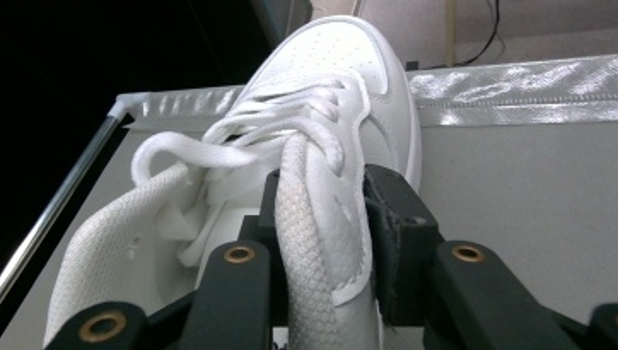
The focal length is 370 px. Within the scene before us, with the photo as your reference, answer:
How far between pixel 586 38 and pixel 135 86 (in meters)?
1.550

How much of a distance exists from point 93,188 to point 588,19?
1667 mm

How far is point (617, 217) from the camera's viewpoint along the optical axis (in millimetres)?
152

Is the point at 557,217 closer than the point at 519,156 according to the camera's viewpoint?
Yes

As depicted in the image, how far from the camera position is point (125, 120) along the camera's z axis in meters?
0.311

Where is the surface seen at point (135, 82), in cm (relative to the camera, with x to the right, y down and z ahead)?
(-58.7, -31.3, 123.8)

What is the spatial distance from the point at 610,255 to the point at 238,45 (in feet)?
4.234

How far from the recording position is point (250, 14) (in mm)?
1231

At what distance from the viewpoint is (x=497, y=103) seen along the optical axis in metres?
0.198

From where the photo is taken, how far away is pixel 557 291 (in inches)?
5.70

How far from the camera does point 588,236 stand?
0.152 meters

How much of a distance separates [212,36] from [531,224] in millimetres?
1244

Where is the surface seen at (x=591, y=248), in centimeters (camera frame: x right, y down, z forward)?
(11.3, 2.9, 14.9)

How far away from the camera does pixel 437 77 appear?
21.5cm

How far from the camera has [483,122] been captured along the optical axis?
197 mm

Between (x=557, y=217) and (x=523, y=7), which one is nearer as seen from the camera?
(x=557, y=217)

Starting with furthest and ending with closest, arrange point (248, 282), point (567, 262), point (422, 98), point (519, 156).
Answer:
1. point (422, 98)
2. point (519, 156)
3. point (567, 262)
4. point (248, 282)

